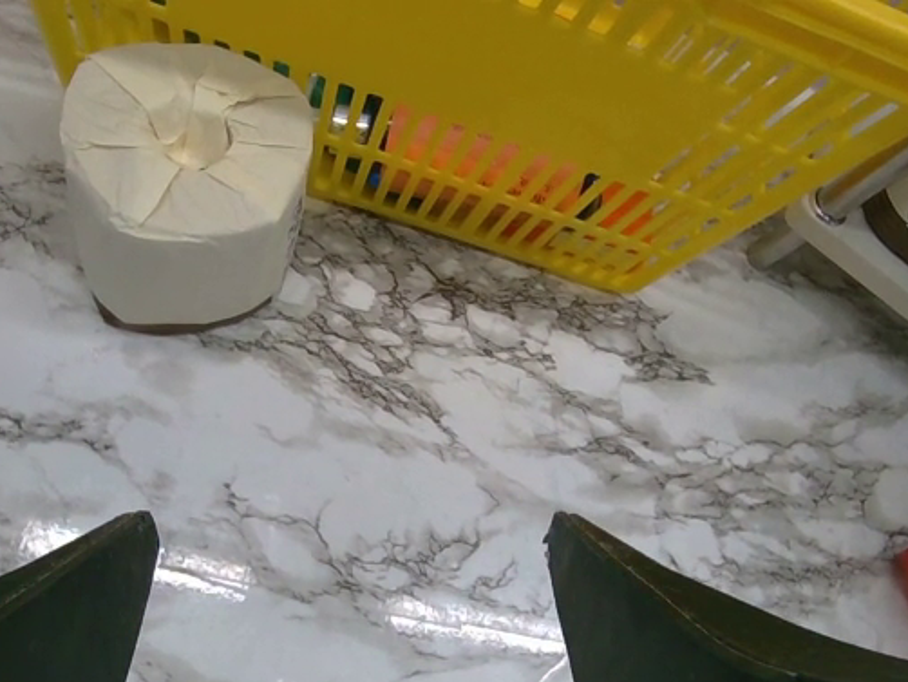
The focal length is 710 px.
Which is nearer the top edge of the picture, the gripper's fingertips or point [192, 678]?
The gripper's fingertips are nearer the top of the picture than point [192, 678].
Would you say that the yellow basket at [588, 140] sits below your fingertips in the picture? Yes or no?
No.
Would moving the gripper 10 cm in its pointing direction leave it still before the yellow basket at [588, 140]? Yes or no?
Yes
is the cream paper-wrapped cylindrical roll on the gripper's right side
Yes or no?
No
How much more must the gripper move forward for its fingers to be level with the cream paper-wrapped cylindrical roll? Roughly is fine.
I'd say 23 cm.
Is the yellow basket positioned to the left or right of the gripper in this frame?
The answer is right.
